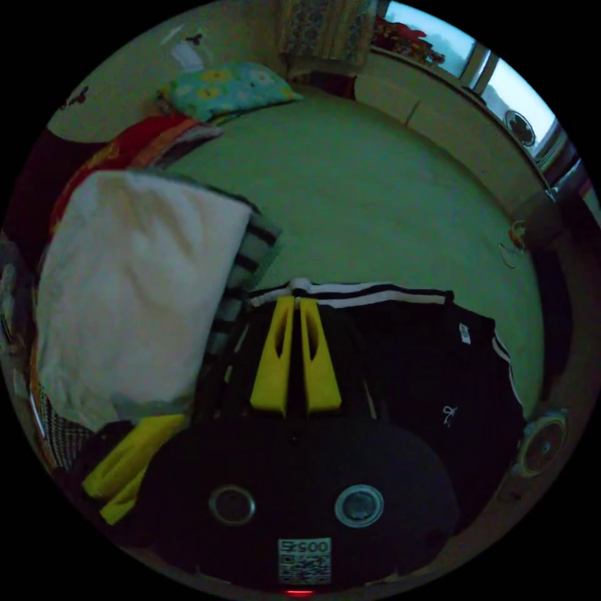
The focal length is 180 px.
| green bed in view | Yep. |
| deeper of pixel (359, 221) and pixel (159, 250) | pixel (359, 221) |
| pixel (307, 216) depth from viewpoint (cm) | 31.3 |
